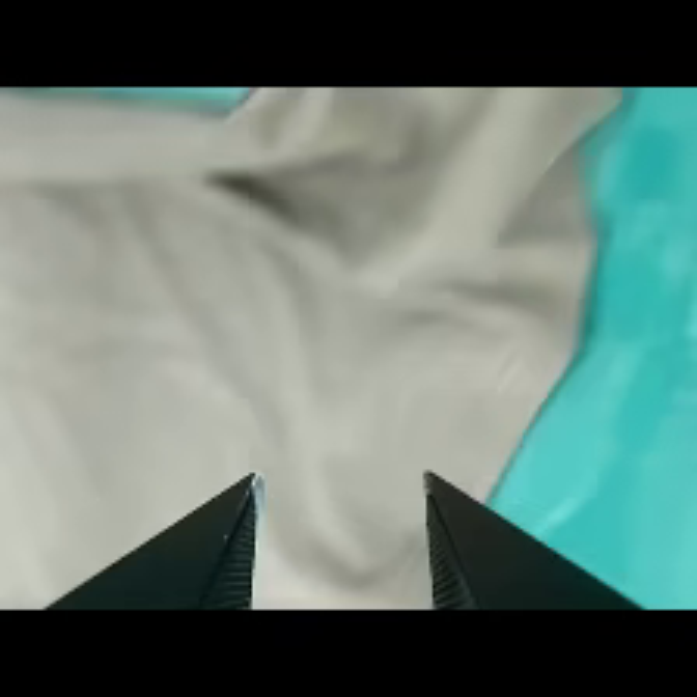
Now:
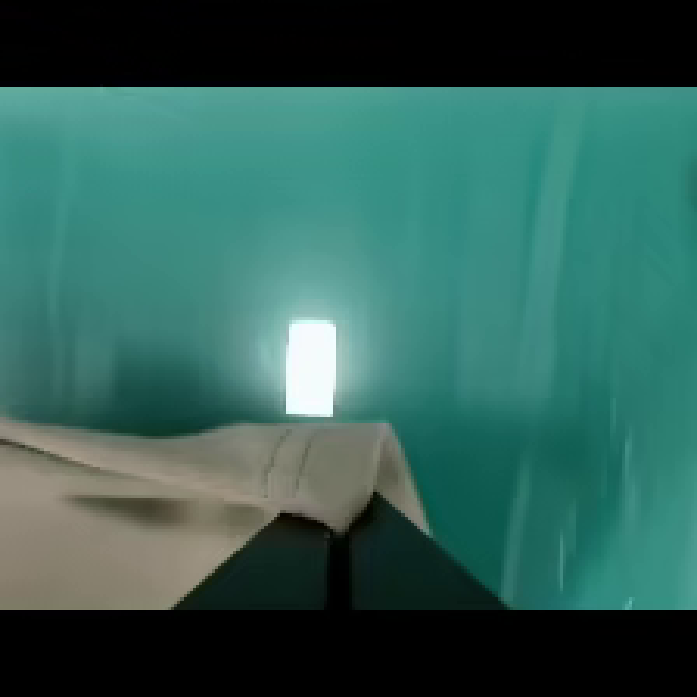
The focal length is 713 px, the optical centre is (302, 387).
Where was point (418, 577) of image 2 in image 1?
on the gripper
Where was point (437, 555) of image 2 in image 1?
on the gripper
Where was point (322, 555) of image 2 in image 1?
on the gripper
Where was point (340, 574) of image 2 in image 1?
on the gripper
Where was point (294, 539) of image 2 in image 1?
on the gripper
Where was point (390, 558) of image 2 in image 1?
on the gripper
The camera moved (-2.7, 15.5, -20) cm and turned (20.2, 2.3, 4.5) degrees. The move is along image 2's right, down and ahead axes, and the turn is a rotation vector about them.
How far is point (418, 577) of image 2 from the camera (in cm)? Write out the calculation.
In image 1: it moves with the camera, so can't triangulate
Depth ≈ 11.5 cm
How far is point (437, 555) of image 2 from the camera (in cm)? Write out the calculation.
In image 1: it moves with the camera, so can't triangulate
Depth ≈ 12.4 cm
